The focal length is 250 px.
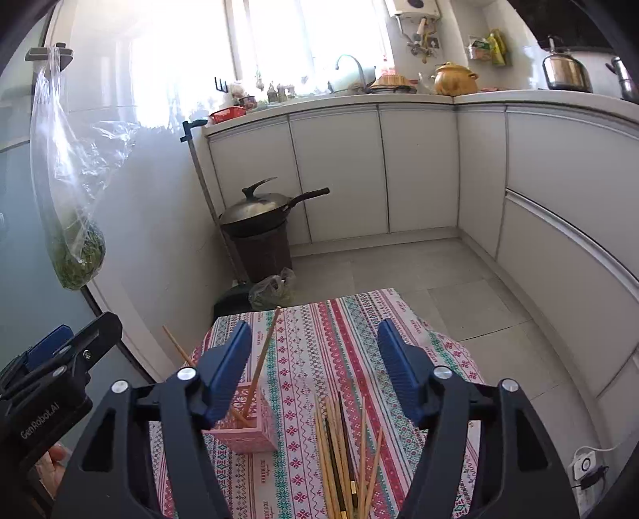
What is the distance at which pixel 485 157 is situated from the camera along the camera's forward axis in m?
0.78

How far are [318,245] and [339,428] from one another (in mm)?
1041

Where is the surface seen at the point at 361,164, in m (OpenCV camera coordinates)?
(0.211, -0.460, 1.056)

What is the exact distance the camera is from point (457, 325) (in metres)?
0.75

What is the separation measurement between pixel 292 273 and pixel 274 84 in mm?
1311

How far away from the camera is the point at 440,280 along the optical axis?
0.97 m

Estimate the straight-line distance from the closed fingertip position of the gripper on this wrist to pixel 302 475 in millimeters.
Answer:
285

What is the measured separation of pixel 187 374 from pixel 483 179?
115.9cm

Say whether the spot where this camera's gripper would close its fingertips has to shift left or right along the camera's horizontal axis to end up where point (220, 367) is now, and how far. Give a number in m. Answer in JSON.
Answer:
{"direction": "left", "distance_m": 0.038}

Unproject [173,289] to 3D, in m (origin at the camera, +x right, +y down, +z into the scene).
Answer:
(-0.468, 0.082, 0.716)

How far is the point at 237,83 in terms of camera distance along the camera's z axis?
1.27 meters

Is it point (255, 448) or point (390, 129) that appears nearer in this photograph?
point (255, 448)

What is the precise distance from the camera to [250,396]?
0.29 meters

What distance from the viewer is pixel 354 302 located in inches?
21.84

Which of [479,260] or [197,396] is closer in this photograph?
[197,396]

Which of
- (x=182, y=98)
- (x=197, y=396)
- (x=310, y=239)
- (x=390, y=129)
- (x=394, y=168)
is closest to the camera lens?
(x=197, y=396)

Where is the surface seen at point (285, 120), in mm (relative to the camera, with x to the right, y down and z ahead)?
(-132, -641, 962)

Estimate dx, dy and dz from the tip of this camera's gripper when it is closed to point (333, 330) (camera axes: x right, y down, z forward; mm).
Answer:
(36, 98, 361)

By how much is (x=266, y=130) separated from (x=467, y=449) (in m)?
1.24

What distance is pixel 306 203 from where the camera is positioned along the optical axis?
1.17 metres

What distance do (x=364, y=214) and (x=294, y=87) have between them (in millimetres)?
1036

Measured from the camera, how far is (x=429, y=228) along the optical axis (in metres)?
1.21

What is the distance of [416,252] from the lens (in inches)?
47.18

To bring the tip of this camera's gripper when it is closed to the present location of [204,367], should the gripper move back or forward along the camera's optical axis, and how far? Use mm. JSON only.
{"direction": "back", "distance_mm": 46}

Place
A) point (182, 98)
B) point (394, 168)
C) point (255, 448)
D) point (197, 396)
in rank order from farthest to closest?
point (394, 168), point (182, 98), point (255, 448), point (197, 396)

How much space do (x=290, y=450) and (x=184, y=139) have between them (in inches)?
34.19

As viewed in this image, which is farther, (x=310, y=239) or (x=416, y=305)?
(x=310, y=239)
